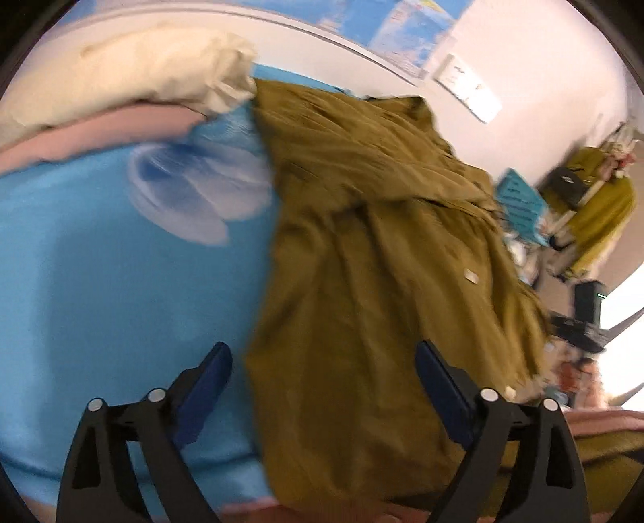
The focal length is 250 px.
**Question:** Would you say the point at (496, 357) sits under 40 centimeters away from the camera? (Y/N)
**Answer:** Y

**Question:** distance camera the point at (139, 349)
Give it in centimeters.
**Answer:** ~10.2 centimeters

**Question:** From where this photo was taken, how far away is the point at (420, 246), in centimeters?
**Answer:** ~19.8 centimeters

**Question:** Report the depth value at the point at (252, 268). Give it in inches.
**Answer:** ~6.4 inches

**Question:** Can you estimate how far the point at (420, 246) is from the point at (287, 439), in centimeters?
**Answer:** ~17.5 centimeters

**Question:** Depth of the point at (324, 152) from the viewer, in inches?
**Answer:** ~8.5 inches

